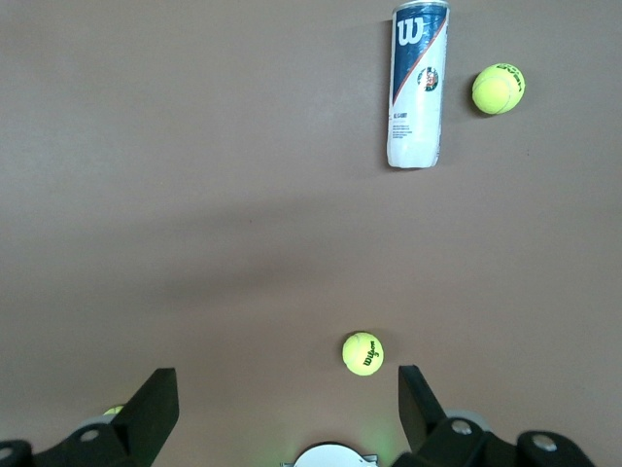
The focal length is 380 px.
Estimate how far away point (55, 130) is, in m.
0.585
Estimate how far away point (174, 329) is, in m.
0.662
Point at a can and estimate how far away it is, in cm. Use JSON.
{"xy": [420, 21], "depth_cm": 47.4}
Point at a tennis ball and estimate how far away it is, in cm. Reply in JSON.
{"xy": [500, 85], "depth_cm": 50.3}
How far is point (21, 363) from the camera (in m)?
0.685
